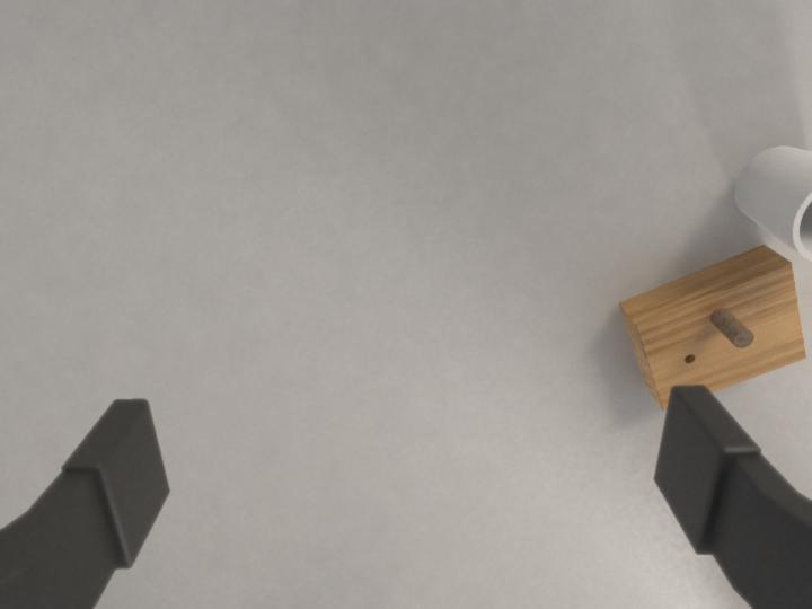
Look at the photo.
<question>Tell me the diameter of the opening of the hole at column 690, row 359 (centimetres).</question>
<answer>0.4 centimeters.</answer>
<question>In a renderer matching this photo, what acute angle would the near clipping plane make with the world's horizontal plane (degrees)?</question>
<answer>28 degrees.</answer>
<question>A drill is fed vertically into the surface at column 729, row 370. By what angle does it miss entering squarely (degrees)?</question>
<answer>0 degrees.</answer>
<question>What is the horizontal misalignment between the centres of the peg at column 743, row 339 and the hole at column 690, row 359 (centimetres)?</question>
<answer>2.1 centimeters.</answer>
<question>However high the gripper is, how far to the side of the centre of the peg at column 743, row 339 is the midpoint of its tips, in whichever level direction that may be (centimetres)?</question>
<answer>12.9 centimeters.</answer>
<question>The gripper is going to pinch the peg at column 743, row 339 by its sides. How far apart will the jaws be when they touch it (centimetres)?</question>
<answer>0.7 centimeters.</answer>
